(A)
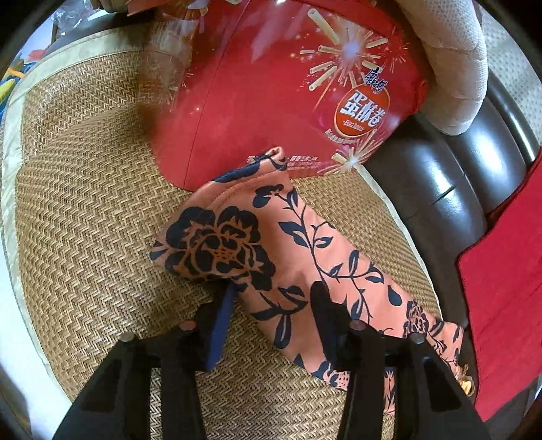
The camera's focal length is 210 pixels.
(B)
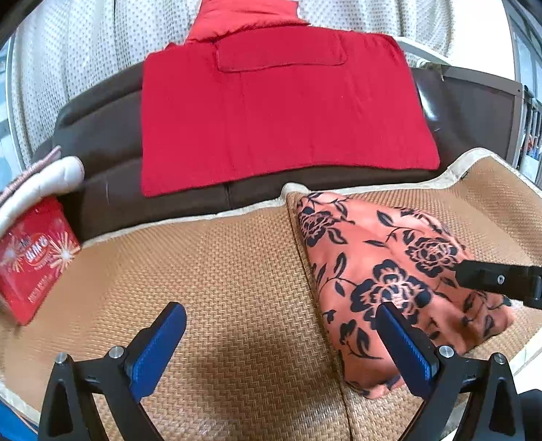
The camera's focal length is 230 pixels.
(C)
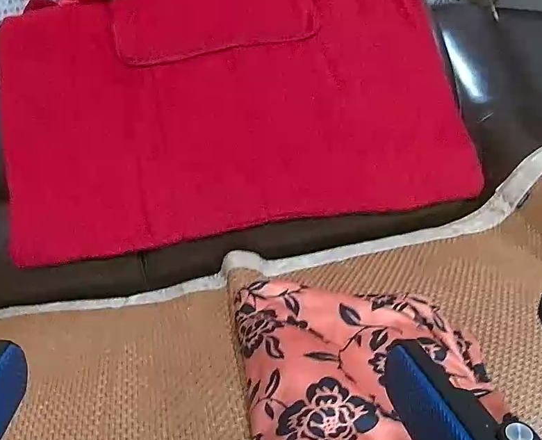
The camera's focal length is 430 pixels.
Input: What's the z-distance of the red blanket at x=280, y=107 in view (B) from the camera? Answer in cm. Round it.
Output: About 55 centimeters.
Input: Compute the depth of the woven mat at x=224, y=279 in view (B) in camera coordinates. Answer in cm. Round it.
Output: About 33 centimeters.
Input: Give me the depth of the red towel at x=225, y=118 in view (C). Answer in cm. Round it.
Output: About 72 centimeters.
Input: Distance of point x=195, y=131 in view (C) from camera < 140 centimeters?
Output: Yes.
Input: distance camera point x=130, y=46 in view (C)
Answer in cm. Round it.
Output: About 72 centimeters.
